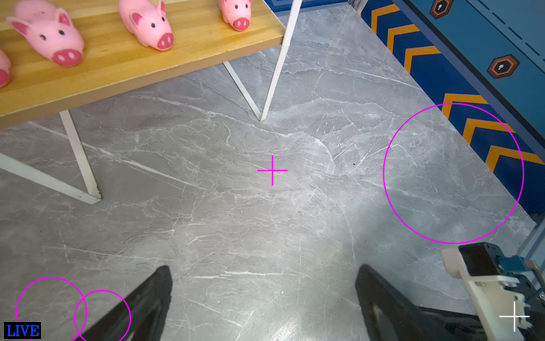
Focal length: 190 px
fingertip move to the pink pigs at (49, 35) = left by 6.0 inches; up by 4.1 inches; forward by 4.0 inches
